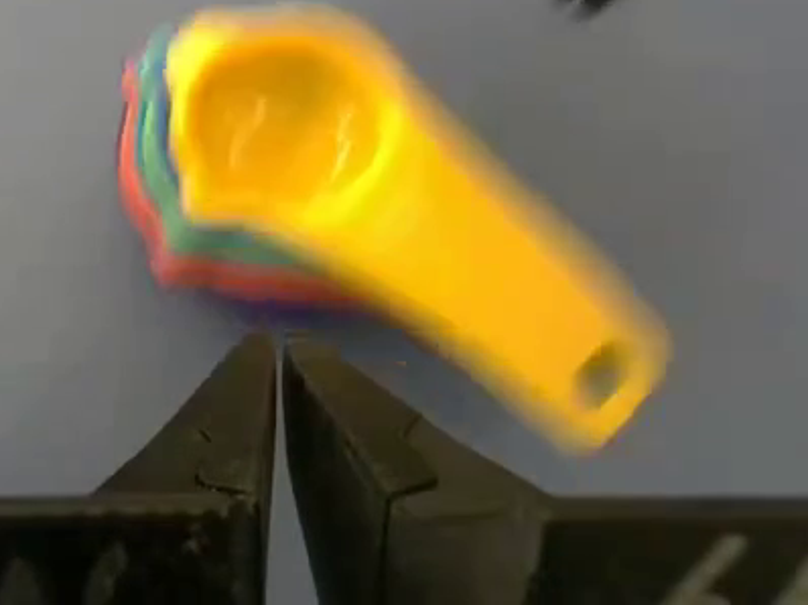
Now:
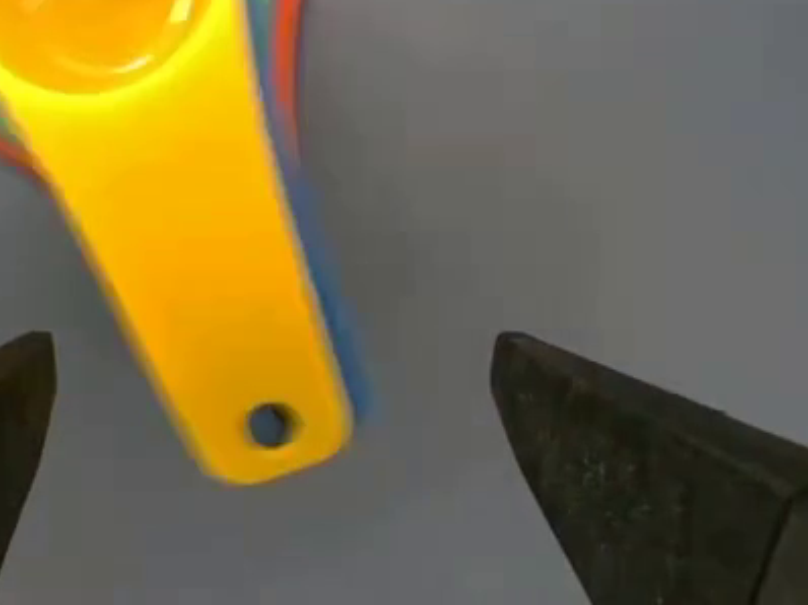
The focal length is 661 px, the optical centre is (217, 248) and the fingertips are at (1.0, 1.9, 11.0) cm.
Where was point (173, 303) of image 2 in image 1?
[491, 311]
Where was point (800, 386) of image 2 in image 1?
out of view
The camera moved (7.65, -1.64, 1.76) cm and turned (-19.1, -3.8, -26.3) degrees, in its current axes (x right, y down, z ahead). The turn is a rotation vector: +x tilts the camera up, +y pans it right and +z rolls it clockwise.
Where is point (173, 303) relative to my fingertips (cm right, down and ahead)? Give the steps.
In image 1: (491, 311)
Lens distortion: small
Without the rotation = (491, 311) rotated by (19.1, 3.8, 26.3) degrees = (533, 224)
Parallax in x = 533 − 173 = 360 px
Pixels from centre = 533 − 217 = 316 px
Depth = (focal length × move right − pixels from centre × move ahead) ÷ parallax = (661 × 7.65 − 316 × 1.76) ÷ 360 = (5056.65 − 556.16) ÷ 360 = 4500.49 ÷ 360 = 12.5 cm
Right of the camera = (x − centre x) × depth ÷ focal length = (173 − 217) × 12.5 ÷ 661 = -0.8 cm
Down from the camera = (y − centre y) × depth ÷ focal length = (303 − 248) × 12.5 ÷ 661 = 1.0 cm
From the fingertips = (right, down, depth) − fingertips = (-0.8, 1.0, 12.5) − (1.0, 1.9, 11.0) = (-1.8, -0.9, 1.5) cm
Between the fingers? no
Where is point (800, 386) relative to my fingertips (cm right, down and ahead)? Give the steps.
In image 1: out of view, so can't triangulate
Depth ≈ 16.3 cm
Right of the camera ≈ 14.6 cm
Down from the camera ≈ 3.4 cm
From the fingertips = (right, down, depth) − fingertips = (14.6, 3.4, 16.3) − (1.0, 1.9, 11.0) = (13.6, 1.5, 5.3) cm
Between the fingers? no
